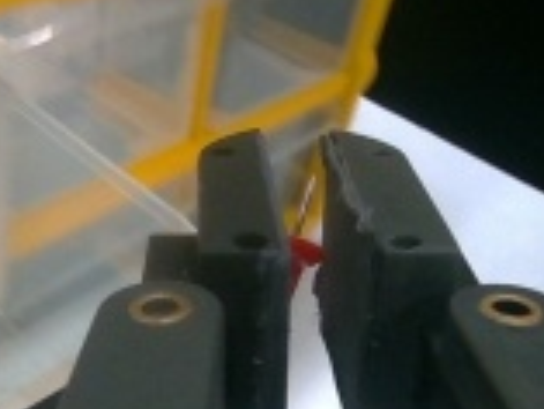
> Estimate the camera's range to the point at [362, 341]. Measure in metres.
Maybe 0.088 m.
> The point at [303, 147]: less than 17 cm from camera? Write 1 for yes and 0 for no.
0
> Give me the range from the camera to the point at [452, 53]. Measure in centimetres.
Close to 110.9 cm.
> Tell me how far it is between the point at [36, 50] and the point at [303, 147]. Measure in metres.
About 0.201 m, straight-line.
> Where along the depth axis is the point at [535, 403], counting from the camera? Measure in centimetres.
I'd estimate 6.4 cm.
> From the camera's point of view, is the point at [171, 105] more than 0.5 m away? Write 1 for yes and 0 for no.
0
